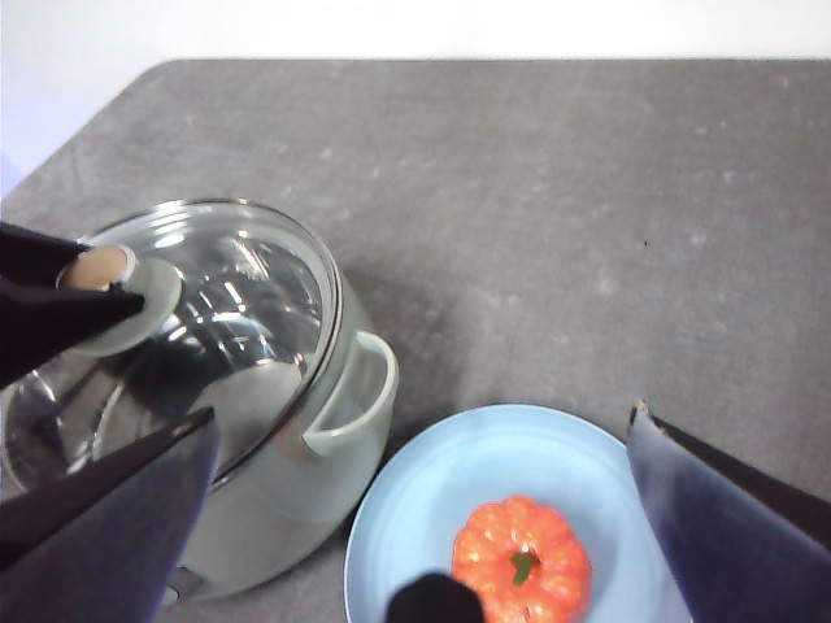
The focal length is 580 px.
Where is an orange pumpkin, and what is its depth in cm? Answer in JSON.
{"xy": [517, 552], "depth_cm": 30.7}
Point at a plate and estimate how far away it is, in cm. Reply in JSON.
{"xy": [483, 454], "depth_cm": 40.1}
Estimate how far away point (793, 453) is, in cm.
36.5
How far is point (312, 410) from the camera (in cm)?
30.7
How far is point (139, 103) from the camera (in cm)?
84.0
